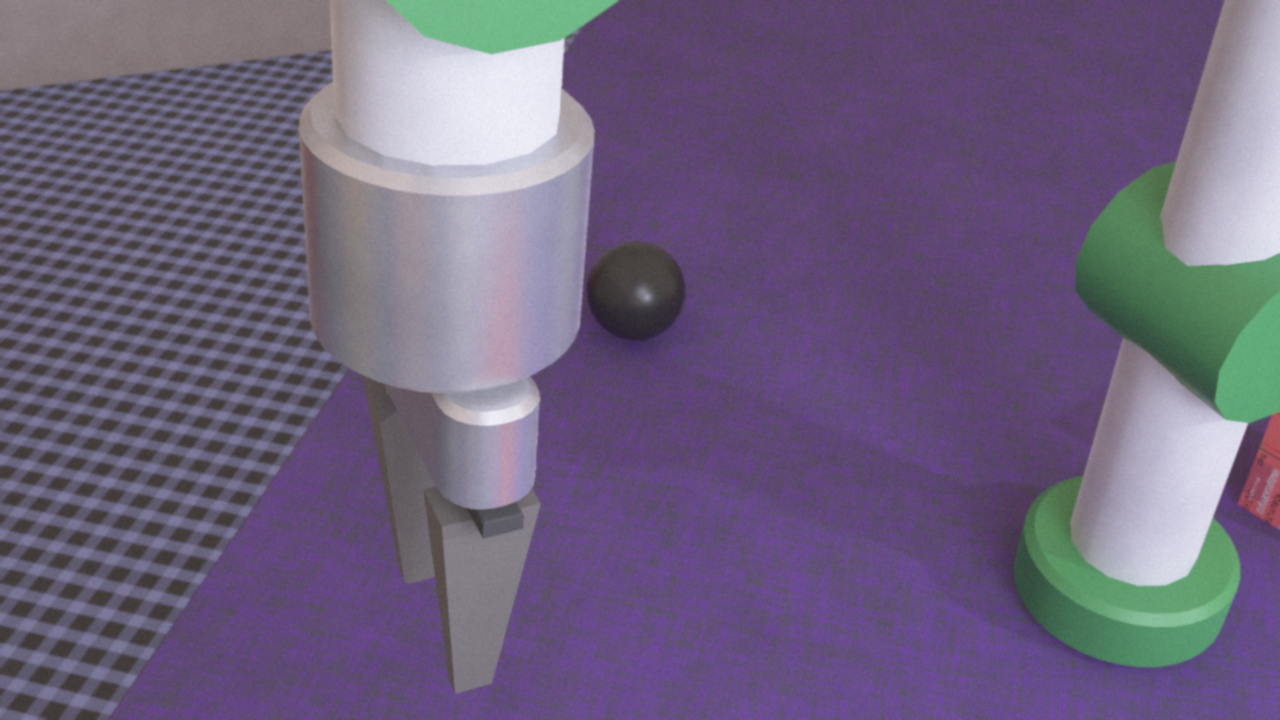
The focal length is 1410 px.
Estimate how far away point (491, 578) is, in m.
0.41
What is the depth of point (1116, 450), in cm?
59.5
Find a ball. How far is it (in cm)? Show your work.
Location: (636, 290)
Edges: (636, 241), (636, 339)
Size in the image = 339 - 241 = 98 px
True size: about 5.5 cm
Distance = focal length * true size / size in the image = 1410 * 5.5 / 98 = 79.1 cm
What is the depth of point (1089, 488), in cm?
62.2
